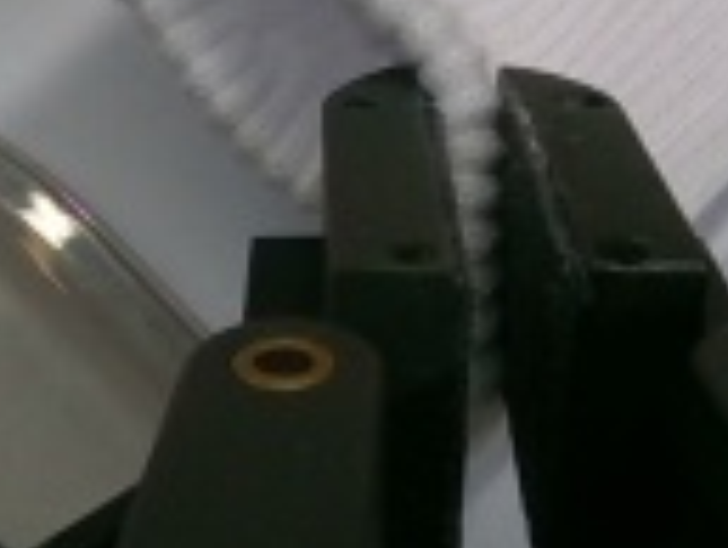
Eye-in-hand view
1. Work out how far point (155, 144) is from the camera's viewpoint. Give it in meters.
0.123 m
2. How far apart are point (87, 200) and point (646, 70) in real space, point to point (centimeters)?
6.5 cm
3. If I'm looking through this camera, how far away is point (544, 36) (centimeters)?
14.1 cm
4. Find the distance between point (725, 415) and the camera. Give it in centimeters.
6.9 cm
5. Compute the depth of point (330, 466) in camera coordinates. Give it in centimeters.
6.5 cm
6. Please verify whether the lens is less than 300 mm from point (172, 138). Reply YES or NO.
YES
